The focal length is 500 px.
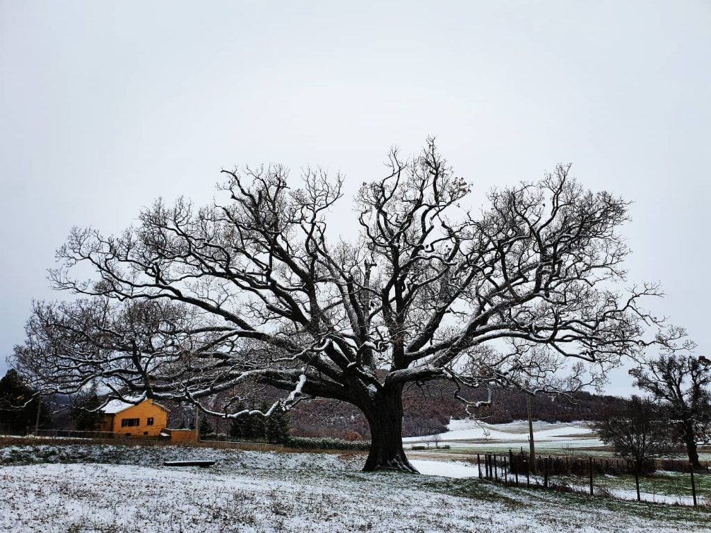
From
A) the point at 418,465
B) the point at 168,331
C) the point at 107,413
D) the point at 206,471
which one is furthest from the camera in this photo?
the point at 107,413

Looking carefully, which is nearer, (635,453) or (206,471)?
(206,471)

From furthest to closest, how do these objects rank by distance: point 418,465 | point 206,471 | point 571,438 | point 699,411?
point 571,438 > point 699,411 > point 418,465 > point 206,471

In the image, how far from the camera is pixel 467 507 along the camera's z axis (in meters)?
11.9

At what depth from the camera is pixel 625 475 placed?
29703mm

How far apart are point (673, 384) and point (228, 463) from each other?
36127 mm

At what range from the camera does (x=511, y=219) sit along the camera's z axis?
19000mm

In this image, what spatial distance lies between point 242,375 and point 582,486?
15.2 m

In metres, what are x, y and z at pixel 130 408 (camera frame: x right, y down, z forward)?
(-21.15, 13.33, 46.97)

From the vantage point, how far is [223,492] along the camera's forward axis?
10430mm

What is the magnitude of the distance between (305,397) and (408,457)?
23800mm

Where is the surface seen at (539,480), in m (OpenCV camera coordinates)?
(8.53, 9.91, 23.16)

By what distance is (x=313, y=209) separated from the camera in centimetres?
2027

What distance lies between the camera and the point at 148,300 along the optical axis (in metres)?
19.1

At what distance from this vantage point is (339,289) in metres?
21.2

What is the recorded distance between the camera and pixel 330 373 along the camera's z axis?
2038 centimetres

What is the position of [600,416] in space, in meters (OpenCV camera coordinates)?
(17.26, 10.52, 35.19)

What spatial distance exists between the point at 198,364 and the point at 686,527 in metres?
15.6

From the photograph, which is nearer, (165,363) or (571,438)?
(165,363)

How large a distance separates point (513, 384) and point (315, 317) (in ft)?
26.0

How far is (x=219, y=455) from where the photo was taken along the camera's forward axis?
22.4 m

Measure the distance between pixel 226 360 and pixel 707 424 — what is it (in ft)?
117

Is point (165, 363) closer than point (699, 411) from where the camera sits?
Yes
